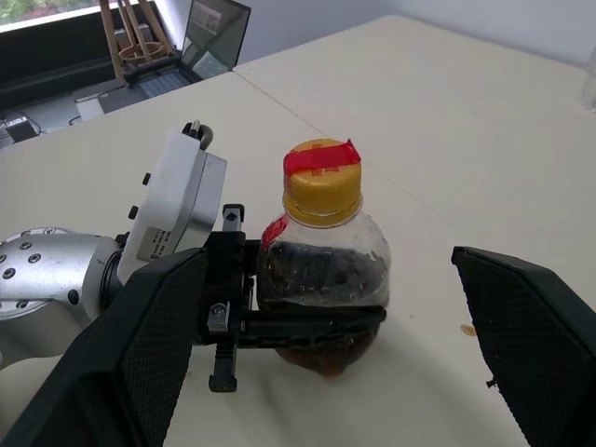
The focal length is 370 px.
Q: Camera distance of the yellow cap? No need to be exact.
A: Around 129 mm.
Q: Camera distance of the drink? No need to be exact.
A: Around 162 mm.
Q: Edge to edge, how wide is the yellow cap? No need to be exact.
A: Best guess: 28 mm.
